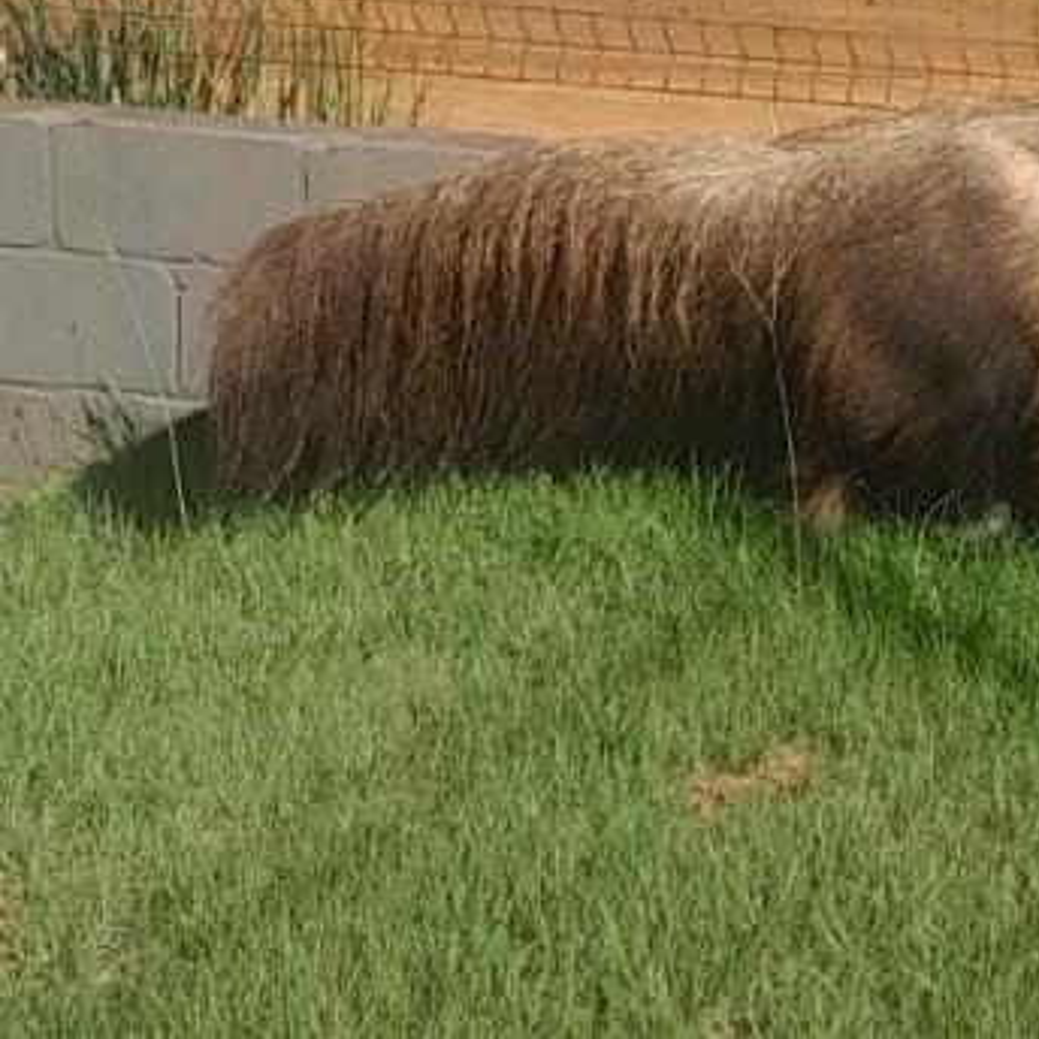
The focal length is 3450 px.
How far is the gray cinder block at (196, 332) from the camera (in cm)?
773.4
